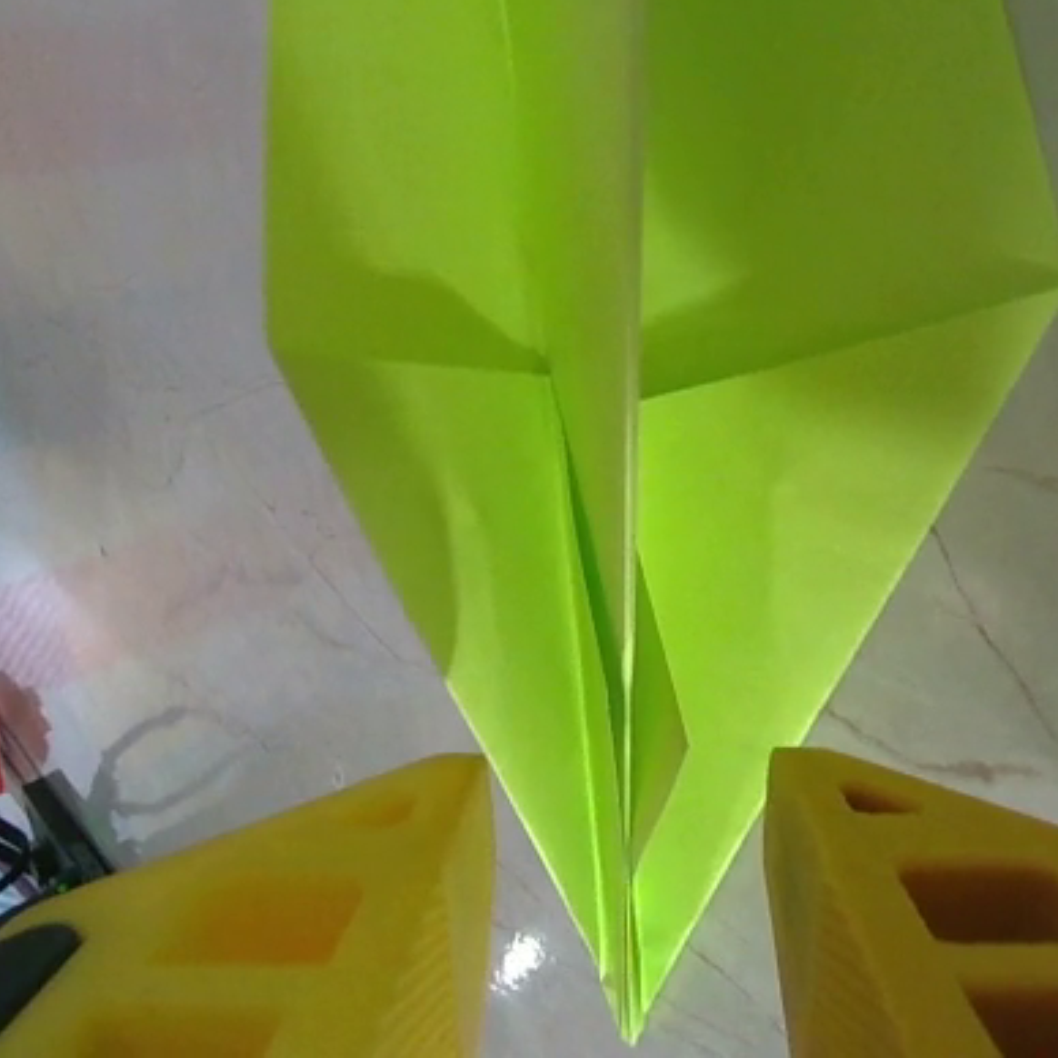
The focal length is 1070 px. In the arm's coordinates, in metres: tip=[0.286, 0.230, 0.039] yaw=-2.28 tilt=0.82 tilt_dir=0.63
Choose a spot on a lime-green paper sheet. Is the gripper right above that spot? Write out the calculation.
Lime-green paper sheet: at (666, 279)
Going straight down, the gripper lands at: (781, 713)
Error right in the picture ≈ -0.012 m
Error up in the picture ≈ 0.043 m
Picture right, in the arm's axes = (cos(yaw), sin(yaw)) = (cos(-2.28), sin(-2.28)) = (-0.651, -0.759)
Picture up, in the arm's axes = (-sin(yaw), cos(yaw)) = (0.759, -0.651)
Move = error right × picture right + error up × picture up = -0.012 × (-0.651, -0.759) + 0.043 × (0.759, -0.651) = (0.040, -0.019) m
Target = tip + move = (0.286, 0.230) + (0.040, -0.019) = (0.326, 0.211) m
Distance to move = √(0.040² + (-0.019)²) = 0.044 m
Lined up (within 0.02 m)? 0.044 ≥ 0.02, so no
